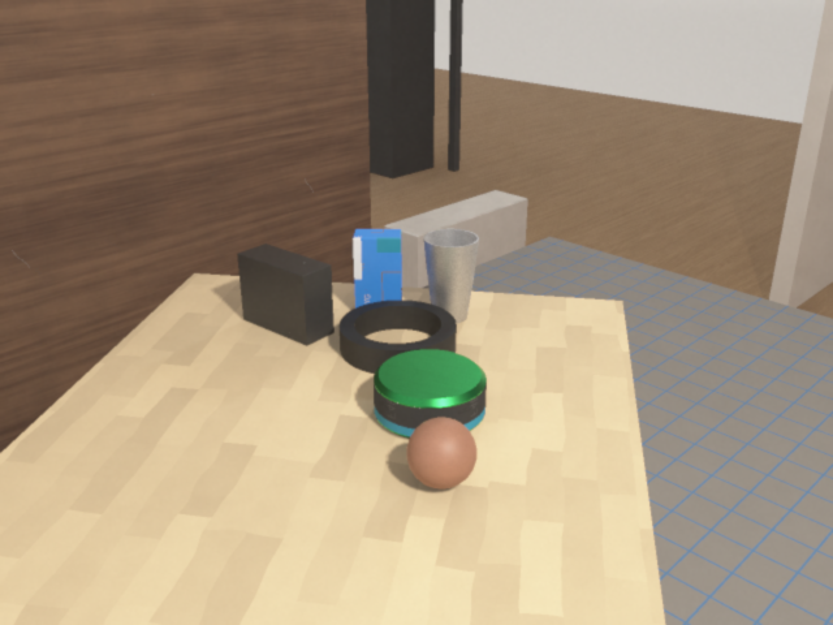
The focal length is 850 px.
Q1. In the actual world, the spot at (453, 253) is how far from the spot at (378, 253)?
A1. 7.5 centimeters

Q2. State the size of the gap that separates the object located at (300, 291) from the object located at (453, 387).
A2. 11.2 centimeters

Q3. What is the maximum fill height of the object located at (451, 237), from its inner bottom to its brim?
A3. 7.5 centimeters

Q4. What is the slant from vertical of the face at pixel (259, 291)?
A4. 0 deg

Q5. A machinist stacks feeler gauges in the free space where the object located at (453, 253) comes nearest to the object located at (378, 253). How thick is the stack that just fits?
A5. 2.1 centimeters

